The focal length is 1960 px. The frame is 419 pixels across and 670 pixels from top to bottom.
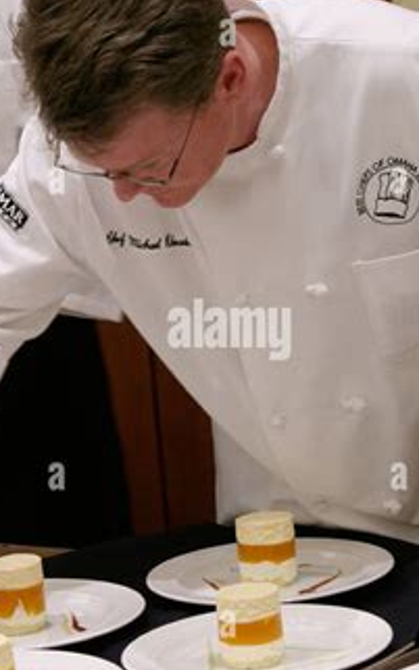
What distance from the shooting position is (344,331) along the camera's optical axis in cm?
234

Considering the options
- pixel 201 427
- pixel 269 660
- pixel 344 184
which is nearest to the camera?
pixel 269 660

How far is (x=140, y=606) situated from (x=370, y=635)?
307mm

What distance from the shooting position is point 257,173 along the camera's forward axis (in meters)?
2.30

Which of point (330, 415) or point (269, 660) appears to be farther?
point (330, 415)

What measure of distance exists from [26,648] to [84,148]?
529mm

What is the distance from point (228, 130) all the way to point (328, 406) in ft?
1.24

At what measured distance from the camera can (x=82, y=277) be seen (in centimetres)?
253

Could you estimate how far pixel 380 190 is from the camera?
2.31 metres

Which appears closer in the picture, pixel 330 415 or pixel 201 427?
pixel 330 415

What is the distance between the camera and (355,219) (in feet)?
7.60

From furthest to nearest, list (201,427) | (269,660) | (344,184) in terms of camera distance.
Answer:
1. (201,427)
2. (344,184)
3. (269,660)

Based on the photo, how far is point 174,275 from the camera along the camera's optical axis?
2.40m

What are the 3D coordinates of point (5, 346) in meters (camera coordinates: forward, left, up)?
(2.47, 0.26, -0.01)

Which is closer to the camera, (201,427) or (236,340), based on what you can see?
(236,340)

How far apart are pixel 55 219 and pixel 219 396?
301 mm

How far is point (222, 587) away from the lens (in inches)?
80.1

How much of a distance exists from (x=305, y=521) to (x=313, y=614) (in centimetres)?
40

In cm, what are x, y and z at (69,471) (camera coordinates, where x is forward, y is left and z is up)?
(301, 21, -21)

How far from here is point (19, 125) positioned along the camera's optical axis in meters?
2.93

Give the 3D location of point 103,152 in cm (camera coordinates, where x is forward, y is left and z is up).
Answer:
(203, 11, 19)

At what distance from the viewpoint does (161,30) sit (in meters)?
1.96

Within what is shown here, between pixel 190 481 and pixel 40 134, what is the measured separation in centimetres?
218
